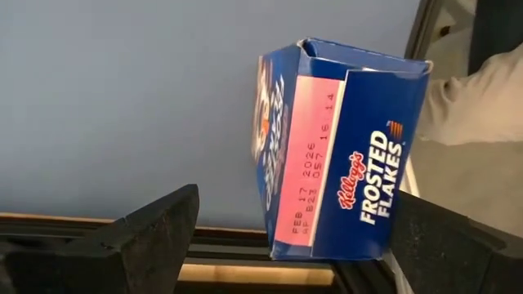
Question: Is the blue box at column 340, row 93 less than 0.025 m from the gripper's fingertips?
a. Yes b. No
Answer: b

